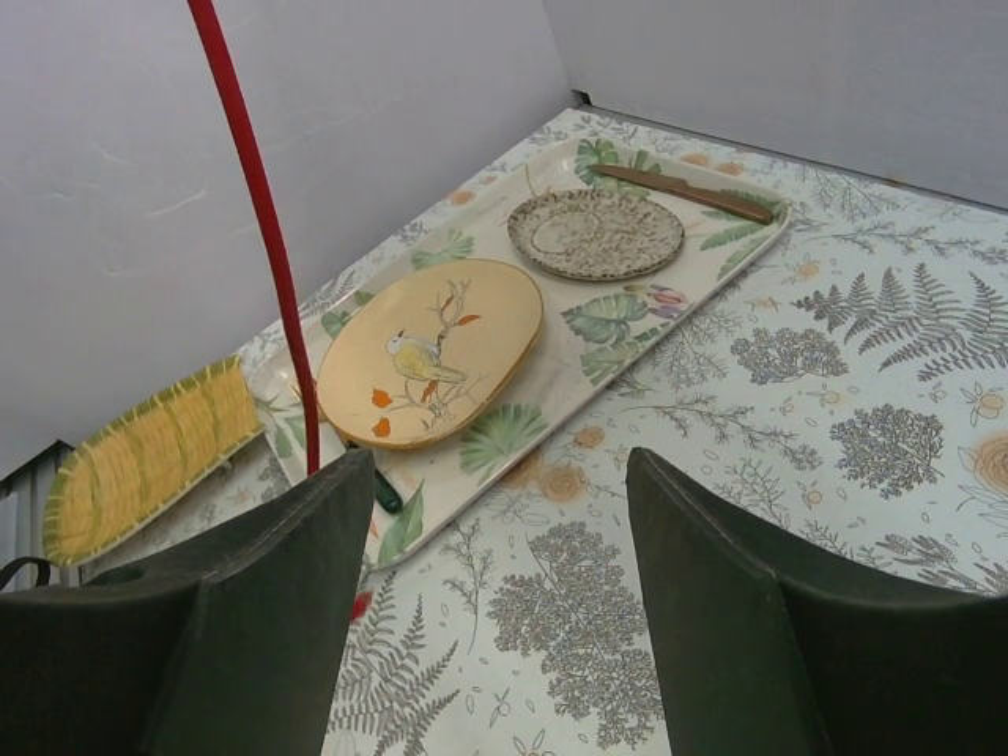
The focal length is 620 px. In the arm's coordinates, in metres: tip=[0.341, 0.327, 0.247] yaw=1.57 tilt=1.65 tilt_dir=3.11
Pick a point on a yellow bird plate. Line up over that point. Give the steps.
Yellow bird plate: pixel (429, 350)
Where the gripper would land: (664, 731)
Error right in the image ≈ -0.141 m
Error up in the image ≈ 0.300 m
Image right, in the arm's axes = (cos(yaw), sin(yaw)) = (cos(1.57), sin(1.57)) = (0.001, 1.000)
Image up, in the arm's axes = (-sin(yaw), cos(yaw)) = (-1.000, 0.001)
Move = error right × image right + error up × image up = -0.141 × (0.001, 1.000) + 0.300 × (-1.000, 0.001) = (-0.300, -0.141) m
Target = tip + move = (0.341, 0.327) + (-0.300, -0.141) = (0.041, 0.186) m
Length of the move = √((-0.300)² + (-0.141)²) = 0.331 m
Lined up already (within 0.02 m)? 0.331 ≥ 0.02, so no
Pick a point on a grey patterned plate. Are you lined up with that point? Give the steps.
Grey patterned plate: pixel (596, 233)
Where the gripper would land: (664, 731)
Error right in the image ≈ 0.015 m (measured in the arm's xy plane; from this camera angle, the point appears left of the landing spot)
Error up in the image ≈ 0.396 m
Image right, in the arm's axes = (cos(yaw), sin(yaw)) = (cos(1.57), sin(1.57)) = (0.001, 1.000)
Image up, in the arm's axes = (-sin(yaw), cos(yaw)) = (-1.000, 0.001)
Move = error right × image right + error up × image up = 0.015 × (0.001, 1.000) + 0.396 × (-1.000, 0.001) = (-0.396, 0.015) m
Target = tip + move = (0.341, 0.327) + (-0.396, 0.015) = (-0.055, 0.342) m
Length of the move = √((-0.396)² + 0.015²) = 0.396 m
Lined up (within 0.02 m)? 0.396 ≥ 0.02, so no
